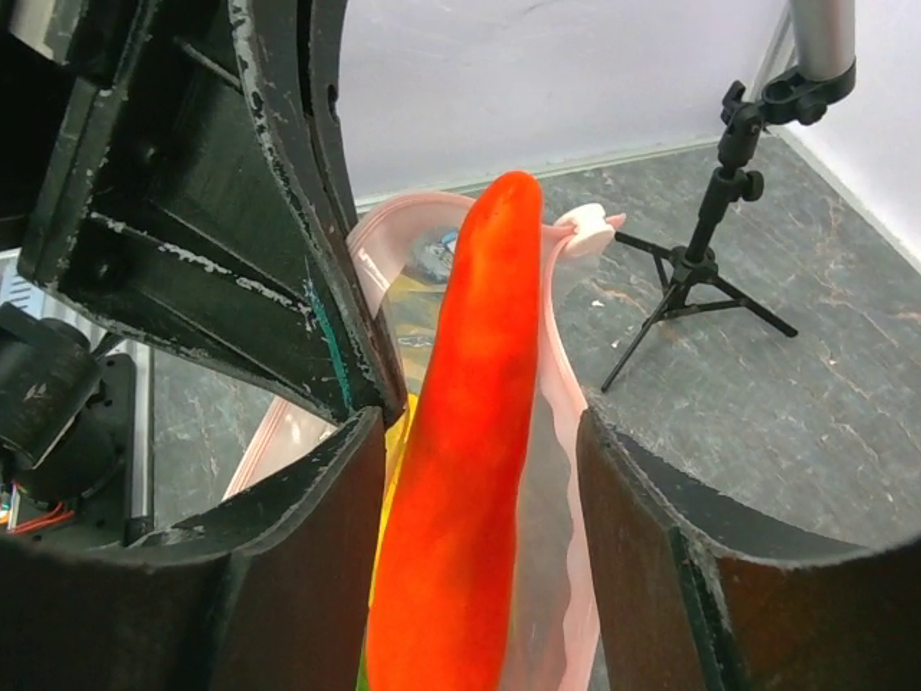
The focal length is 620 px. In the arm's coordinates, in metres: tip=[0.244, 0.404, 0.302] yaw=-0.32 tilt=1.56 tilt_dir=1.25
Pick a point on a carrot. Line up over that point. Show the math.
Carrot: at (442, 603)
Spot straight below the gripper: (481, 417)
Gap right in the image ≈ -0.008 m
Gap up in the image ≈ -0.037 m
Image right, in the arm's axes = (cos(yaw), sin(yaw)) = (cos(-0.32), sin(-0.32)) = (0.949, -0.315)
Image up, in the arm's axes = (-sin(yaw), cos(yaw)) = (0.315, 0.949)
Move = gap right × image right + gap up × image up = -0.008 × (0.949, -0.315) + (-0.037) × (0.315, 0.949) = (-0.019, -0.033) m
New position = tip + move = (0.244, 0.404) + (-0.019, -0.033) = (0.225, 0.371) m
Length of the move = √((-0.019)² + (-0.033)²) = 0.038 m
Lined up before the move (within 0.02 m)? 0.038 ≥ 0.02, so no
